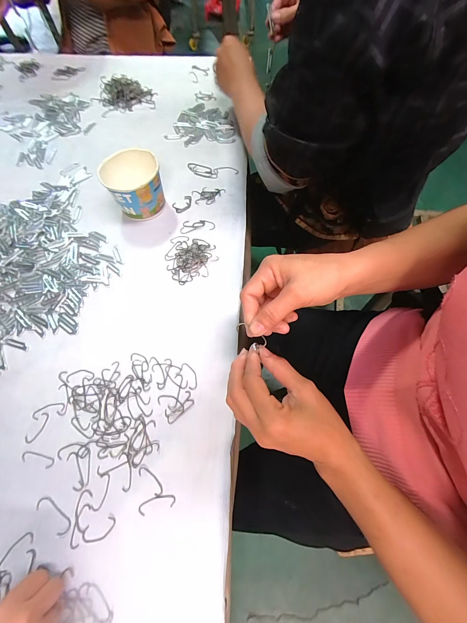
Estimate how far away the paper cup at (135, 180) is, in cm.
43.1
